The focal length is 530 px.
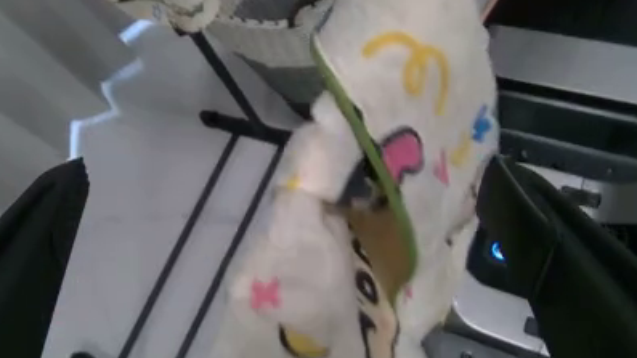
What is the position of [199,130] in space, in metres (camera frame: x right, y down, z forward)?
(-0.338, -0.136, 1.455)

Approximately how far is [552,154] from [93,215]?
1293 mm

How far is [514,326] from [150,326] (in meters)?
1.070

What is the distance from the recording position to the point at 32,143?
4.589 ft

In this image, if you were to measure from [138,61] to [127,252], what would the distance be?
633 mm

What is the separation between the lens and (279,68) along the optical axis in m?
1.043

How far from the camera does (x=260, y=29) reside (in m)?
0.925

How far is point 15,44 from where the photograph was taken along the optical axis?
1.261 metres

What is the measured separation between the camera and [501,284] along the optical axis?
15.47 inches

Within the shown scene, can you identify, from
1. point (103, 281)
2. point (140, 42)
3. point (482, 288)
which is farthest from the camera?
point (140, 42)

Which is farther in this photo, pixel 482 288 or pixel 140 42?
pixel 140 42

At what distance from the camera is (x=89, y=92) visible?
151.3 cm

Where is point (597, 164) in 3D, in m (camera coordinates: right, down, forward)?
(0.211, -0.011, 0.430)

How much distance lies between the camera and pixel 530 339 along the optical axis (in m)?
0.375

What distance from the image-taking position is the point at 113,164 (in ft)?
4.875

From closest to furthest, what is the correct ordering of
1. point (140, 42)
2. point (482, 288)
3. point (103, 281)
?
point (482, 288) → point (103, 281) → point (140, 42)

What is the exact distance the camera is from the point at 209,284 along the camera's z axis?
49.66 inches

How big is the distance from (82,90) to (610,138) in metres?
1.428

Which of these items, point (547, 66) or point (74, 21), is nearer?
point (547, 66)

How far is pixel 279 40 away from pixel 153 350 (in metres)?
0.797

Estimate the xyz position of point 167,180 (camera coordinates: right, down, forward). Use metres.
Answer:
(-0.422, 0.005, 1.419)

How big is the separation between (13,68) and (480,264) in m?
1.326

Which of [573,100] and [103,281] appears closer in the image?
[573,100]
